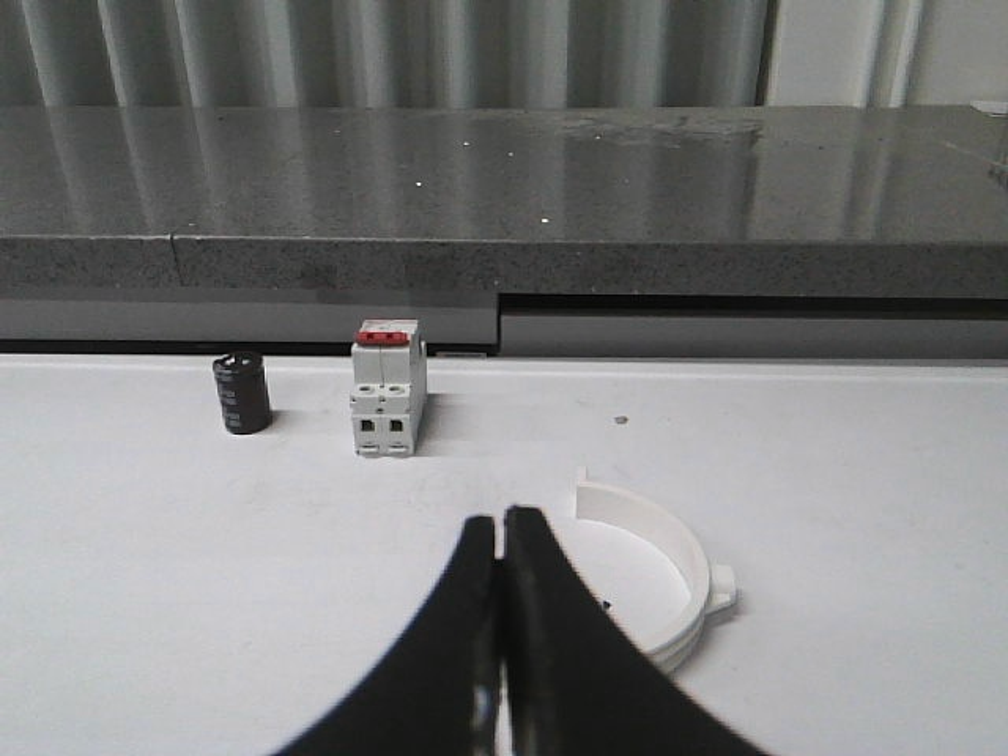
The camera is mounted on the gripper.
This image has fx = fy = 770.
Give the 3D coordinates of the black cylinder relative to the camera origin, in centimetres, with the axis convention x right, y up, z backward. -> (-15.9, -0.9, -47.8)
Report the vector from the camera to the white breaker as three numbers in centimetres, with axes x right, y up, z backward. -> (-6.5, 0.4, -46.1)
